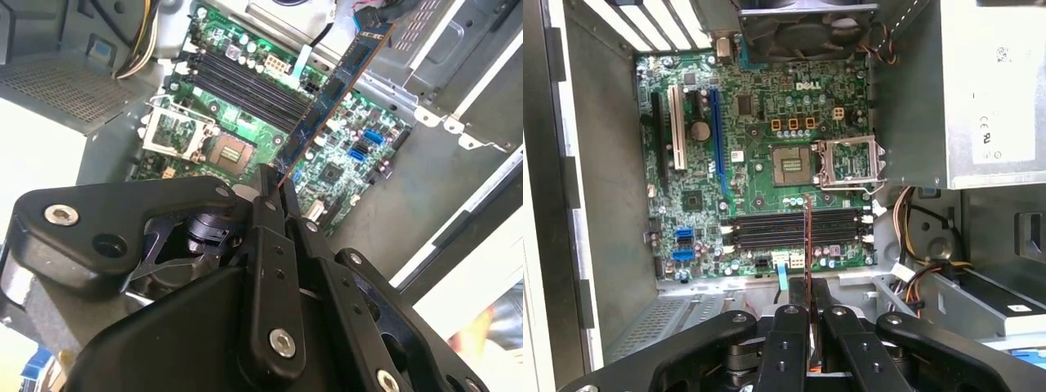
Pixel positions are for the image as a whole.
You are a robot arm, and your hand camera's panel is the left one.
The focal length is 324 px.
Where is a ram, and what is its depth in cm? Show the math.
Position in the image: (337, 88)
Edge pixels: (276, 168), (381, 24)
Size in the image = √((381 − 276)² + (168 − 24)²) = 178 px
Real size ≈ 7.6 cm
Depth = focal length × real size ÷ size in the image = 324 × 7.6 ÷ 178 = 13.8 cm
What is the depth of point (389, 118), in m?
0.330
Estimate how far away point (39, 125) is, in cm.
19.7
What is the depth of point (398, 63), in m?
0.209
